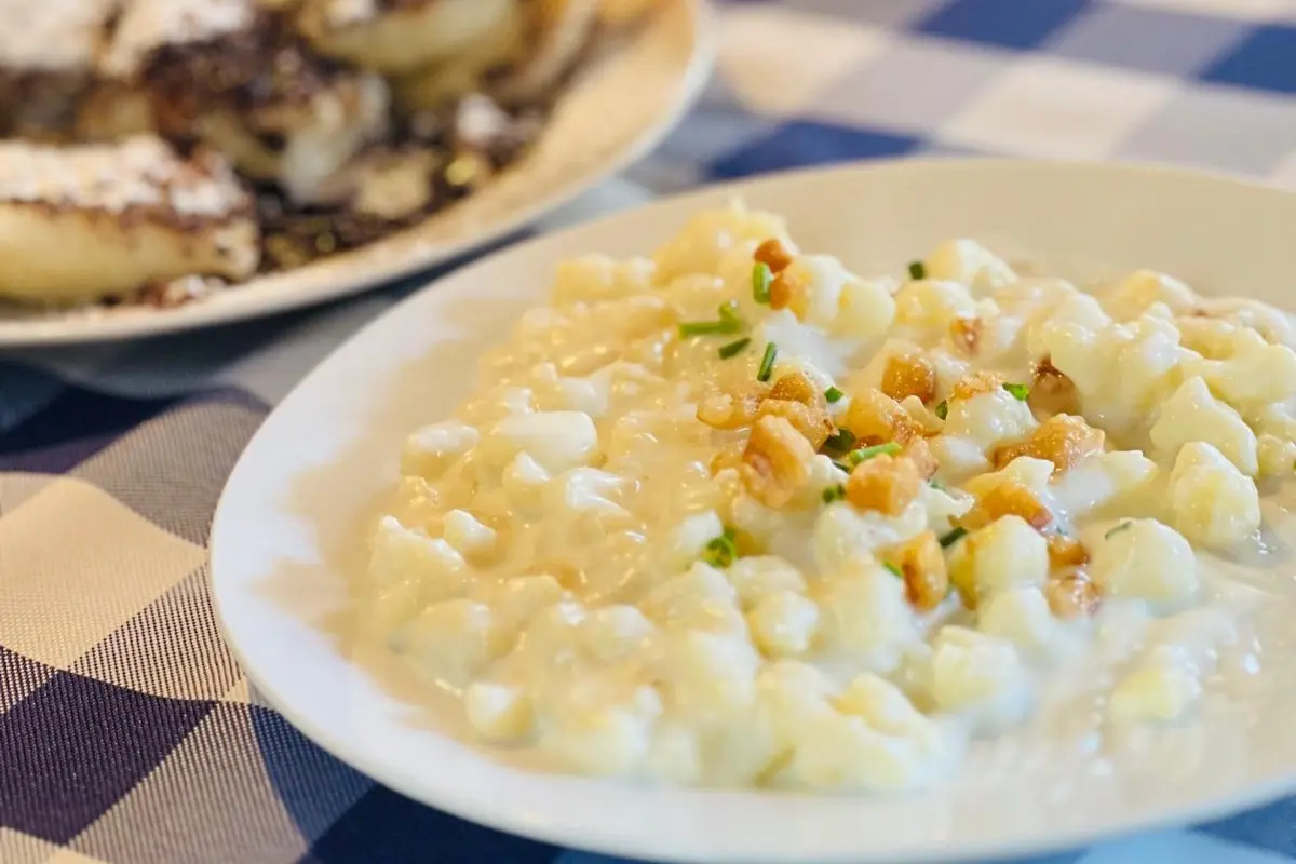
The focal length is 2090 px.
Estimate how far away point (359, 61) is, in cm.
50.8
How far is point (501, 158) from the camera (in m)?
0.505
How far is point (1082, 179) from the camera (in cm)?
42.3
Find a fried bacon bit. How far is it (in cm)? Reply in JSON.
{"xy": [1055, 443], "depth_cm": 34.8}
